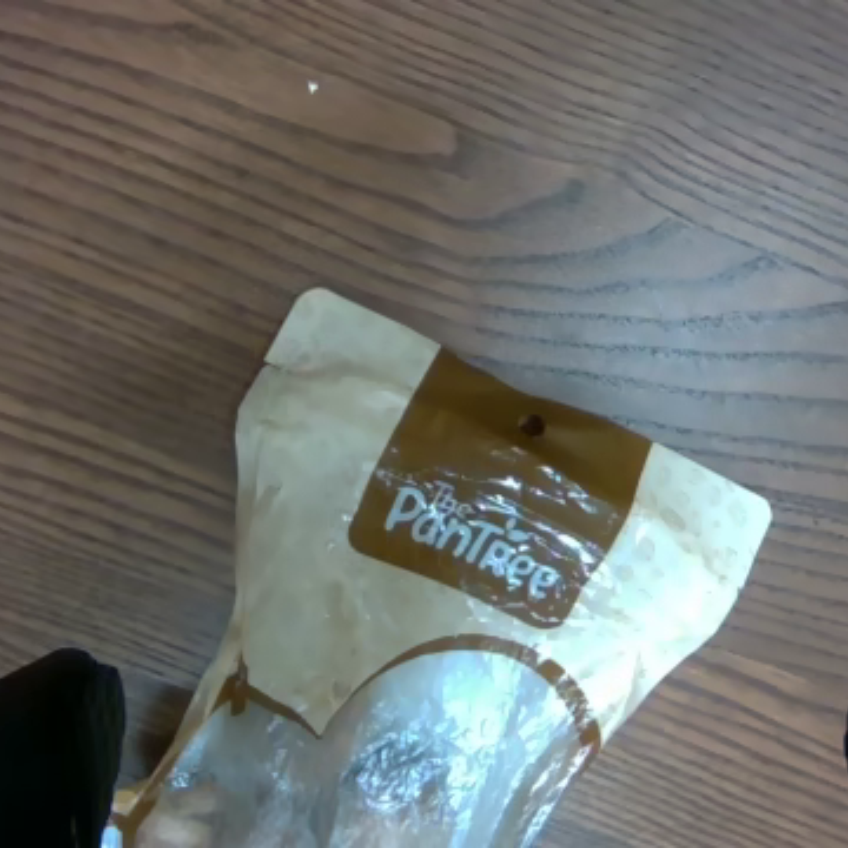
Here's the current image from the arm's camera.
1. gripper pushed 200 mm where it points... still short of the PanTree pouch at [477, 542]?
no
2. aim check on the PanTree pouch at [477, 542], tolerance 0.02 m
no
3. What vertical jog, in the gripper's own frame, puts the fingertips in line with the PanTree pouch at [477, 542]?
52 mm down
